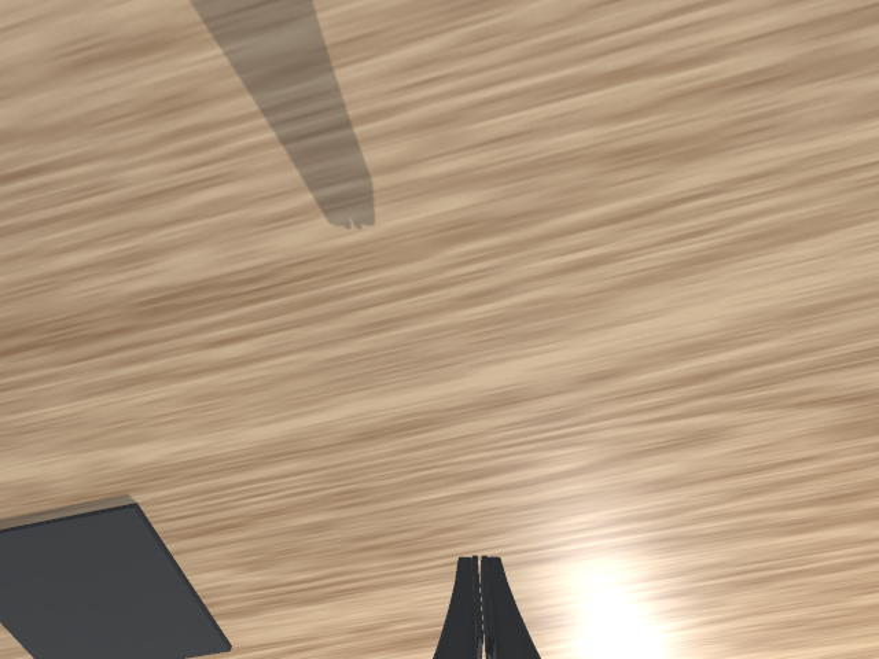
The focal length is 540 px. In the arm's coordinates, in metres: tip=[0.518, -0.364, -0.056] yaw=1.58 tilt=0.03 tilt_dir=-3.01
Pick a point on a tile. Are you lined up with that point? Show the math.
Tile: pixel (100, 591)
Where the gripper would land: (470, 460)
Error right in the image ≈ -0.128 m
Error up in the image ≈ -0.057 m
Image right, in the arm's axes = (cos(yaw), sin(yaw)) = (cos(1.58), sin(1.58)) = (-0.009, 1.000)
Image up, in the arm's axes = (-sin(yaw), cos(yaw)) = (-1.000, -0.009)
Move = error right * image right + error up * image up = -0.128 * (-0.009, 1.000) + (-0.057) * (-1.000, -0.009) = (0.058, -0.127) m
Target = tip + move = (0.518, -0.364) + (0.058, -0.127) = (0.576, -0.491) m
Length of the move = sqrt(0.058^2 + (-0.127)^2) = 0.140 m
Lined up (within 0.02 m)? 0.140 >= 0.02, so no
